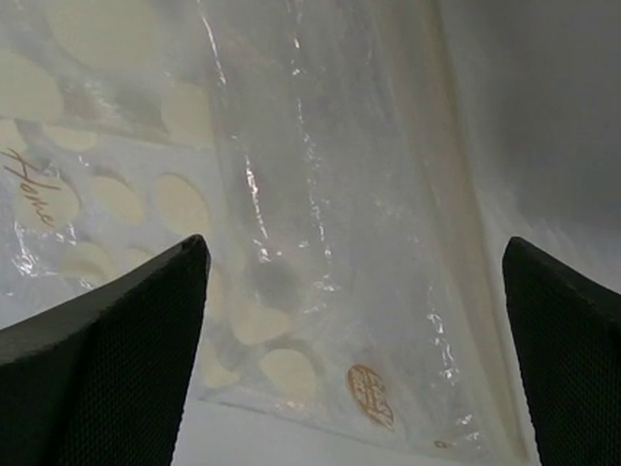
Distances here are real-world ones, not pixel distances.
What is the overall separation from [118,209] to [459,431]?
0.632ft

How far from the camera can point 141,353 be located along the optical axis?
11.1 centimetres

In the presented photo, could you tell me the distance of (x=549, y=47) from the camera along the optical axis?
14.4 centimetres

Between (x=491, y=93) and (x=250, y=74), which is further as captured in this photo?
(x=250, y=74)

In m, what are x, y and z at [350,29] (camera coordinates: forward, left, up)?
(0.171, -0.012, 0.064)

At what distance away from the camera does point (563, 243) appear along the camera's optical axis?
174 millimetres

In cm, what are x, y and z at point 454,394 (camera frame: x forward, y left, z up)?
(23.9, -6.0, -6.6)

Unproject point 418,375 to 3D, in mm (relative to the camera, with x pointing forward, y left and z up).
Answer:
(243, -45, -59)

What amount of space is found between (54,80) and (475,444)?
0.815ft

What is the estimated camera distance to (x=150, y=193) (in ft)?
0.88

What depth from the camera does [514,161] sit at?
168 millimetres

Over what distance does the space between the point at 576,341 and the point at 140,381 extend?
0.08 meters

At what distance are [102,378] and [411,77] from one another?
121mm

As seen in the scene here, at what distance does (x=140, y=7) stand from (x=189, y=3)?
0.03 m

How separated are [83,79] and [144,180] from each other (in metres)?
0.05

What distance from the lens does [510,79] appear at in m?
0.15

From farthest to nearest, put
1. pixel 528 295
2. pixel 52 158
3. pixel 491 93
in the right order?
pixel 52 158 > pixel 491 93 > pixel 528 295

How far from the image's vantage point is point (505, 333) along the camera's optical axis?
0.675 ft

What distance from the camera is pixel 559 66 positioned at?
0.478ft

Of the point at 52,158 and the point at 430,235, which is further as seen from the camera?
the point at 52,158

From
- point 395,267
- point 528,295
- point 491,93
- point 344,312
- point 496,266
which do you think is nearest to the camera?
point 528,295

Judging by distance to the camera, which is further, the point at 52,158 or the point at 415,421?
the point at 52,158

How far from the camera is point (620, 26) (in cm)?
13.3
